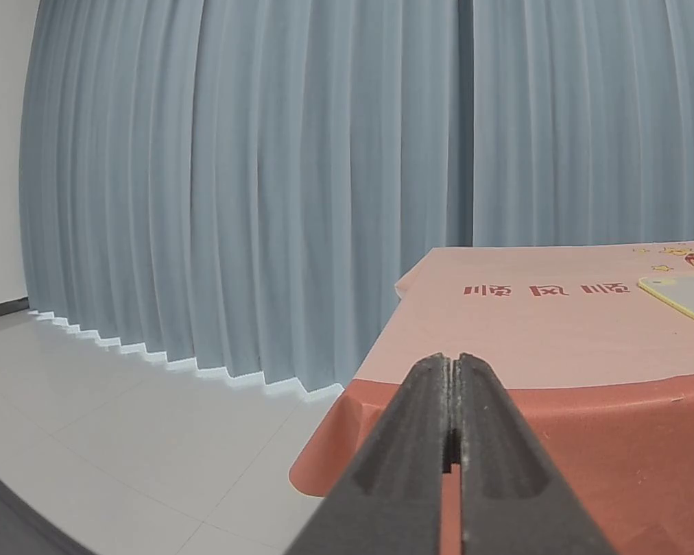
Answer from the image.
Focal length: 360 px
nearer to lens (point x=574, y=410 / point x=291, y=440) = point x=574, y=410
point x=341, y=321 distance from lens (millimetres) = 1497
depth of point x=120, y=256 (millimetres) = 1801
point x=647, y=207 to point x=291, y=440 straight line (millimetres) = 1548
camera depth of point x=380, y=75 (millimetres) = 1173
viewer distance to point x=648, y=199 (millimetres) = 960
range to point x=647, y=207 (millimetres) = 967
